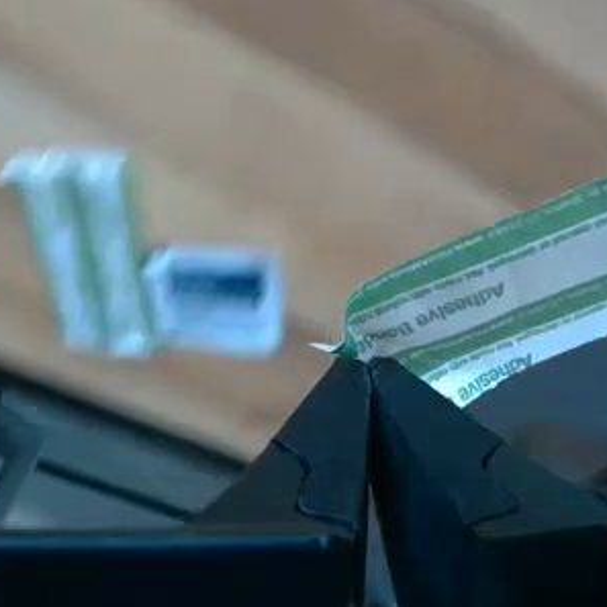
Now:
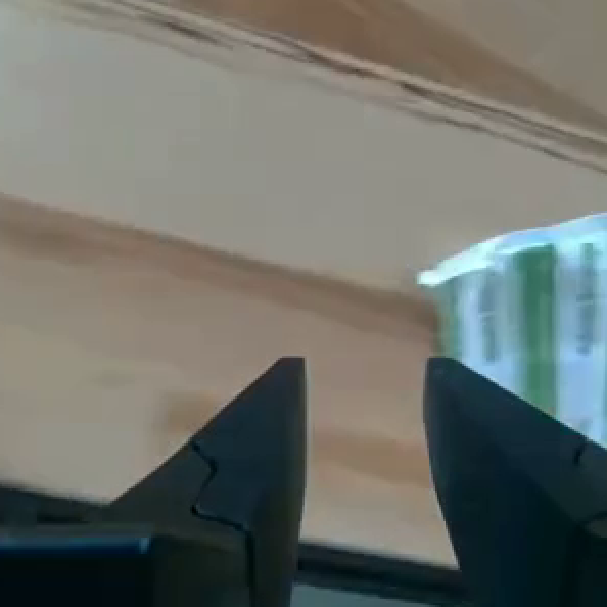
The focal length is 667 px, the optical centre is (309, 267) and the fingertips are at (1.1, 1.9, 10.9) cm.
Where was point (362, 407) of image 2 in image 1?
out of view
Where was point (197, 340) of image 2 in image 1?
out of view
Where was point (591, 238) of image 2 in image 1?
[101, 174]
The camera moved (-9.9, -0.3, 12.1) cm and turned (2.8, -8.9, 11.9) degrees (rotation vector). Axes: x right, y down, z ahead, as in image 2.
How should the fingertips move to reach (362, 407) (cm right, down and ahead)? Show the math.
In image 1: out of view, so can't triangulate
Depth by eye ≈ 16.2 cm
Right of the camera = (x - centre x) · depth / focal length = (362 - 309) · 16.2 / 667 = 1.3 cm
Down from the camera = (y - centre y) · depth / focal length = (407 - 267) · 16.2 / 667 = 3.4 cm
From the fingertips = (right, down, depth) - fingertips = (1.3, 3.4, 16.2) - (1.1, 1.9, 10.9) = (0.2, 1.5, 5.3) cm
Between the fingers? no
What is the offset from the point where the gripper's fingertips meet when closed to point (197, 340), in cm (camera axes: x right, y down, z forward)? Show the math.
In image 1: out of view, so can't triangulate
Depth by eye ≈ 14.8 cm
Right of the camera = (x - centre x) · depth / focal length = (197 - 309) · 14.8 / 667 = -2.5 cm
Down from the camera = (y - centre y) · depth / focal length = (340 - 267) · 14.8 / 667 = 1.6 cm
From the fingertips = (right, down, depth) - fingertips = (-2.5, 1.6, 14.8) - (1.1, 1.9, 10.9) = (-3.6, -0.3, 3.9) cm
Between the fingers? no
